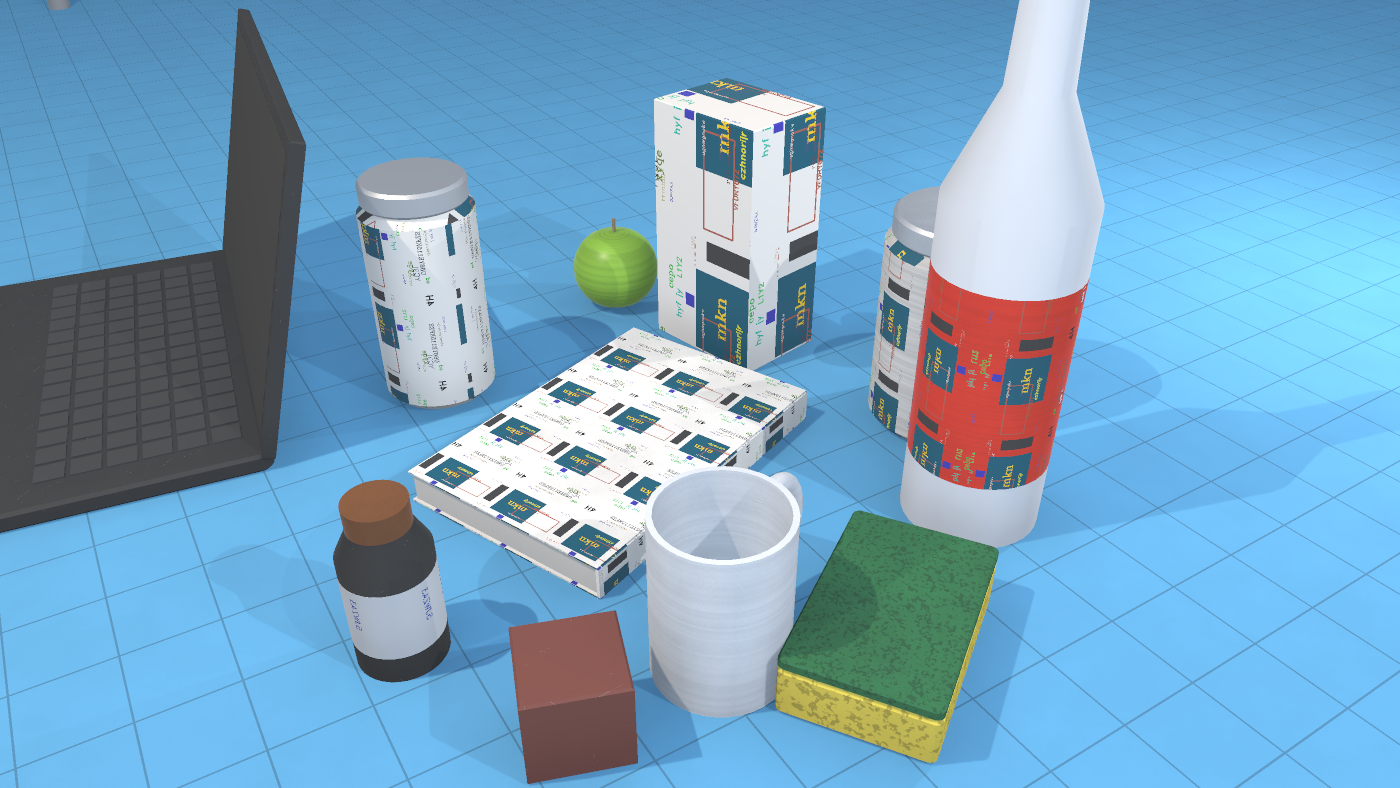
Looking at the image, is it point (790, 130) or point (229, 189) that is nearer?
point (790, 130)

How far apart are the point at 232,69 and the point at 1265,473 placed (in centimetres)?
123.0

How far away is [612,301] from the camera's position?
78.6cm

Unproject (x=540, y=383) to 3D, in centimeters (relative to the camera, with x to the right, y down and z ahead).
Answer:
(-10.6, -0.7, 71.9)

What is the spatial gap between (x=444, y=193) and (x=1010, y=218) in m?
0.32

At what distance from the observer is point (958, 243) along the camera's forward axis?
50.1cm

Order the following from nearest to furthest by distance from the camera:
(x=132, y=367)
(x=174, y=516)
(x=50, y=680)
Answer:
(x=50, y=680), (x=174, y=516), (x=132, y=367)

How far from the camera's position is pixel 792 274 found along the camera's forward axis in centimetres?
72.0

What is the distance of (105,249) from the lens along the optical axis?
2.933ft

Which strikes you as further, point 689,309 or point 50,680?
point 689,309

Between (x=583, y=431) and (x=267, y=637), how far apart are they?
205 millimetres

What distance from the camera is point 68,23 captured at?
1.52 meters

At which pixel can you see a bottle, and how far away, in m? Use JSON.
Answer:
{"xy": [390, 584], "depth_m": 0.469}

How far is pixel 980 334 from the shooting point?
513 mm

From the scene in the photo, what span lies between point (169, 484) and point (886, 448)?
16.49 inches

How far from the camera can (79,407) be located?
0.67 m

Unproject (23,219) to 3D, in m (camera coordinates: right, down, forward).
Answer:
(-0.594, -0.153, 0.945)

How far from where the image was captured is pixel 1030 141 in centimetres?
47.3

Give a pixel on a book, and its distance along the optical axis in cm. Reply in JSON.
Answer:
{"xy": [604, 453], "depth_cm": 61.7}
